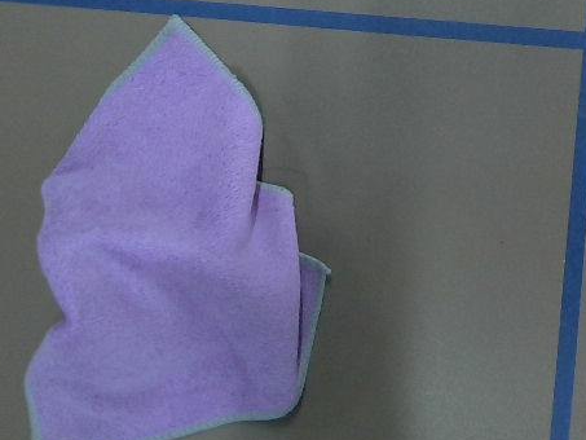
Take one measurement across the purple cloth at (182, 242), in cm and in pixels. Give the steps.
True size ≈ 13.2 cm
Edges: (40, 230), (298, 252)
Size in pixels = √((298 − 40)² + (252 − 230)²) = 259 px
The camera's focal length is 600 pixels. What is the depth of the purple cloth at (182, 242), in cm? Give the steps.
Distance from the camera = focal length × true size / size in pixels = 600 × 13.2 / 259 = 30.6 cm
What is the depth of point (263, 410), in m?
0.329
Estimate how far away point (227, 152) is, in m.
0.329
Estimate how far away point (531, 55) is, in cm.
34.1
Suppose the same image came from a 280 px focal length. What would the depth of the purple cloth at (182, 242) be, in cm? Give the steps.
Distance from the camera = focal length × true size / size in pixels = 280 × 13.2 / 259 = 14.3 cm
